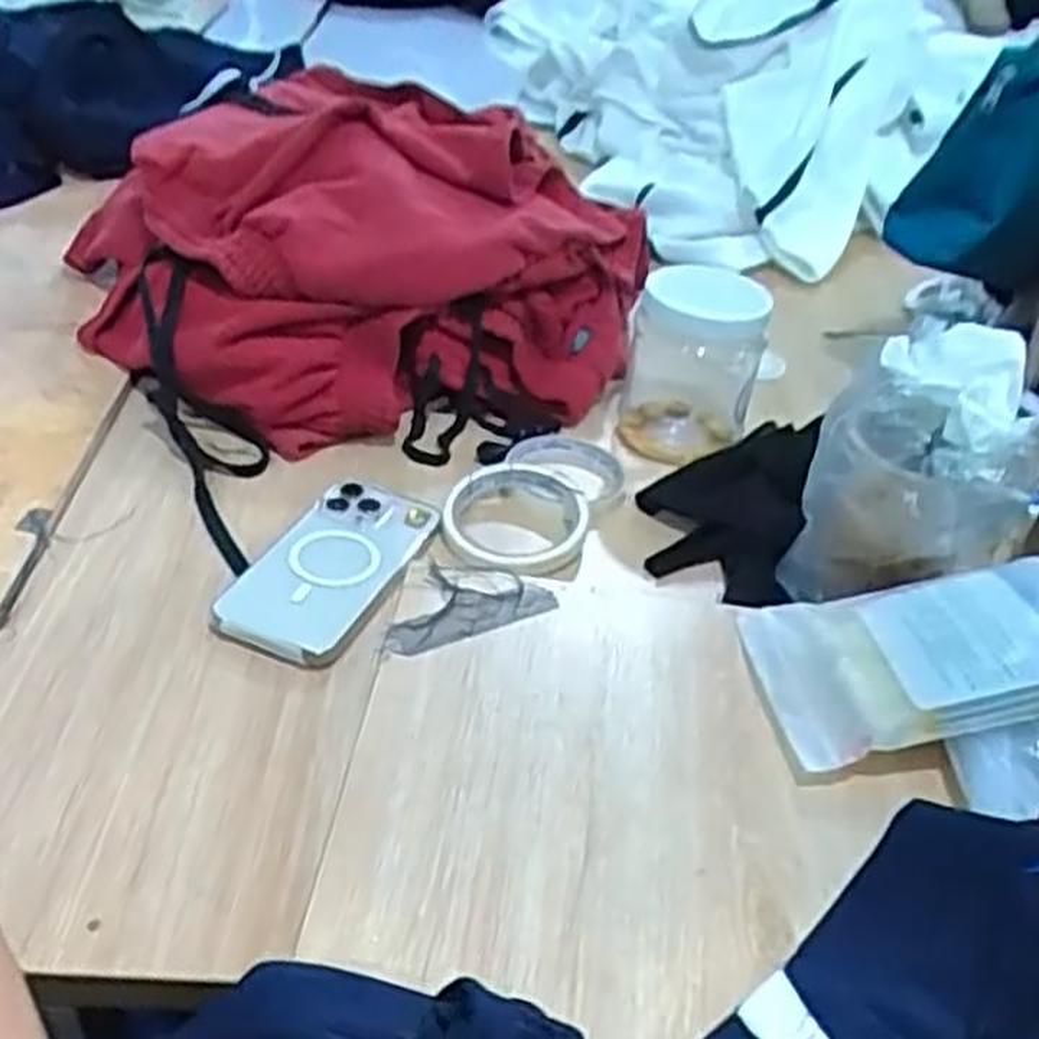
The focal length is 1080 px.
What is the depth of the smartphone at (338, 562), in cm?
65.6
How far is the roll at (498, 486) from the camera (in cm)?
70.7
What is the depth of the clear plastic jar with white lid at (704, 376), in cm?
80.3
